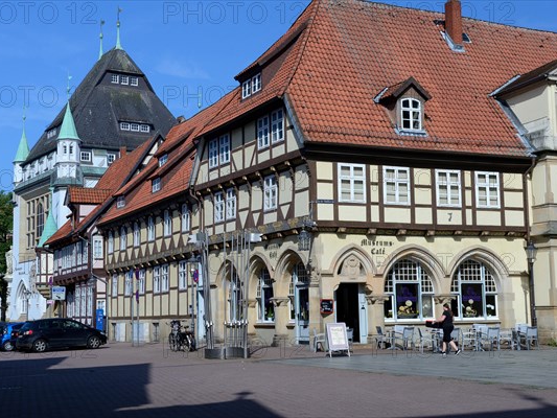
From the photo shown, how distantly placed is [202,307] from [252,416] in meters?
27.0

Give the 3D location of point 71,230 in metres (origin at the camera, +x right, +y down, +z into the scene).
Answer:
(-14.12, 1.46, 61.74)

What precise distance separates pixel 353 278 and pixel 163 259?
51.4 feet

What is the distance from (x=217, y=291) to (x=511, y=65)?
50.2ft

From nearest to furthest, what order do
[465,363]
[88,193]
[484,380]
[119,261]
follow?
[484,380], [465,363], [119,261], [88,193]

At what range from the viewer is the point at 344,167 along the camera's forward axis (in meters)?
30.7

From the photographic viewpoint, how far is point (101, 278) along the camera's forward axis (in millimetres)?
55319

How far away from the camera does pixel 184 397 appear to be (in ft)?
52.7

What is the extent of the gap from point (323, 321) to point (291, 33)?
11.7 meters

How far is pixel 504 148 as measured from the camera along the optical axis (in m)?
33.0

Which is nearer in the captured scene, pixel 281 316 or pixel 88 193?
pixel 281 316

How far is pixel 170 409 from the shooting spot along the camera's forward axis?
14446mm

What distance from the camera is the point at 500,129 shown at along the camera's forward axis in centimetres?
3375

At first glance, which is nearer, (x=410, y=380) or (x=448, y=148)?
(x=410, y=380)

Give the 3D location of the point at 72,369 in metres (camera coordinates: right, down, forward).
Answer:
(-5.82, 4.53, 25.58)

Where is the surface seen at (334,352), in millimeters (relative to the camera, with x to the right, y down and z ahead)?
(1735, 4419, 27950)

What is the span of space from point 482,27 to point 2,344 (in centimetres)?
2546

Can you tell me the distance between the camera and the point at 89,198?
61.0 meters

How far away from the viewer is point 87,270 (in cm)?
5637

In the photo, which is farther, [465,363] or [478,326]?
[478,326]

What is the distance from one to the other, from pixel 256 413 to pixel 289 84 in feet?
62.6

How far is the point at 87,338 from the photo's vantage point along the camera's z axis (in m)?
38.9

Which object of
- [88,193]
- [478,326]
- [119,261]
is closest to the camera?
[478,326]
